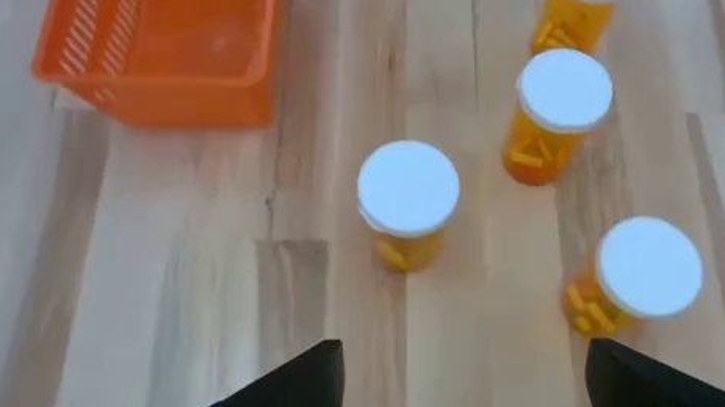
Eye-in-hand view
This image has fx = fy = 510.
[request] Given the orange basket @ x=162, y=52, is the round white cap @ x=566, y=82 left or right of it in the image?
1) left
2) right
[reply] 2) right
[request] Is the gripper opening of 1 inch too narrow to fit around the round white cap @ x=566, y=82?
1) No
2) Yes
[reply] 2) Yes
